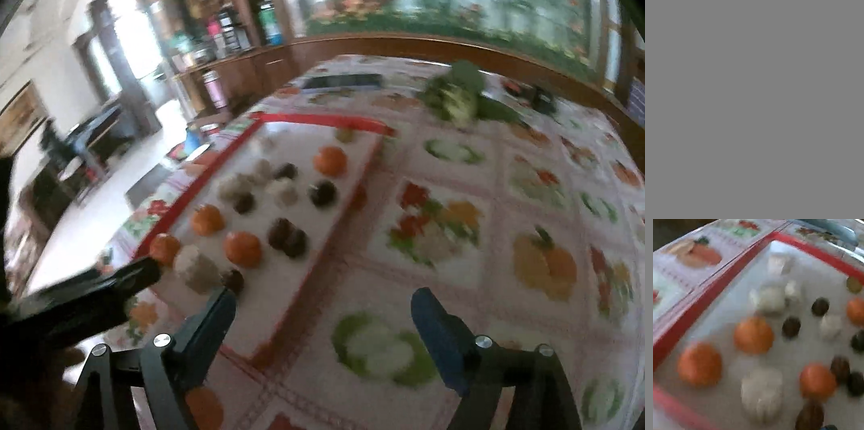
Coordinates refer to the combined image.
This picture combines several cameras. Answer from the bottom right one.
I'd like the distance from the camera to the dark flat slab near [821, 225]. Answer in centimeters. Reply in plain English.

The camera is separated from the dark flat slab near [821, 225] by 47.3 cm.

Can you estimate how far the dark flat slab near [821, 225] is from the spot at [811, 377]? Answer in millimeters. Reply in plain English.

The spot at [811, 377] and the dark flat slab near [821, 225] are 398 mm apart.

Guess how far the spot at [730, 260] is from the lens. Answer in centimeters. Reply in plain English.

From the lens, the spot at [730, 260] is about 31.3 cm away.

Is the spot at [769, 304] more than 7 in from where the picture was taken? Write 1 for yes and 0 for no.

1

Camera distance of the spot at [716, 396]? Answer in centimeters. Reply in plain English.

The depth of the spot at [716, 396] is 18.1 cm.

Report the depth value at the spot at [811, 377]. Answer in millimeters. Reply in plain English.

The spot at [811, 377] lies at roughly 185 mm from the camera.

